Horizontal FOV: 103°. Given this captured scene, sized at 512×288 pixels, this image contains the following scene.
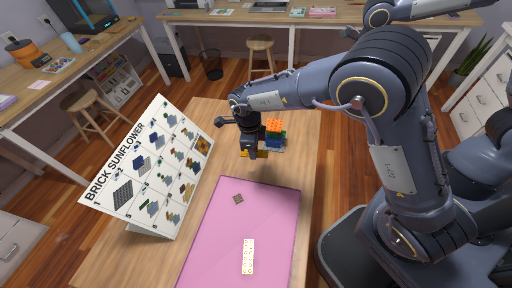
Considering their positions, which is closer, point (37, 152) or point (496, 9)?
point (37, 152)

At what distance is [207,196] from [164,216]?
15.9 cm

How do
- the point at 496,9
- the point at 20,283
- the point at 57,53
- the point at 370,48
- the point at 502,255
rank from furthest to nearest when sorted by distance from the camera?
the point at 496,9, the point at 57,53, the point at 20,283, the point at 502,255, the point at 370,48

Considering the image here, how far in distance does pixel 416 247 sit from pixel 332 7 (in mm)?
1858

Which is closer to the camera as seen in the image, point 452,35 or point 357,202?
point 357,202

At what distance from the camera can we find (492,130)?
54.1 cm

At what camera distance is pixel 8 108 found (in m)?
1.227

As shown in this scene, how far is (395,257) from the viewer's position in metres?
0.513

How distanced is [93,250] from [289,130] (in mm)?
847

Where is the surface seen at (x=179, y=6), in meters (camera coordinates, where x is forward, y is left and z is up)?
(2.009, 0.746, 1.341)

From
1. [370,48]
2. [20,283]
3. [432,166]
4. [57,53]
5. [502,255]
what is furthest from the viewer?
[57,53]

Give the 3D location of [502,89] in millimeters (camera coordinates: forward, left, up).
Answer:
(1383, -1656, 366)

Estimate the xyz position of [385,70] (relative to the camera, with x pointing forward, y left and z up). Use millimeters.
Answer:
(207, -130, 74)

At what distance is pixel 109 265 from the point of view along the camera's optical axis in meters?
0.652

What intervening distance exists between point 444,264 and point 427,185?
371 mm

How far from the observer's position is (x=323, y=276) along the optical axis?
1133mm

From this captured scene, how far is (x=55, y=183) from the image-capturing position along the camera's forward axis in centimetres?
177.6

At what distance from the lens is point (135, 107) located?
7.645ft

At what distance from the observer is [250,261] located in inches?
24.32

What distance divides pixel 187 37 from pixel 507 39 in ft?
9.980

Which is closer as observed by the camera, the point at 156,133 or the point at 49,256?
the point at 156,133

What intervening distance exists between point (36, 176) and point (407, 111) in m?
2.691

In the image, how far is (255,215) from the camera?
70.8 cm
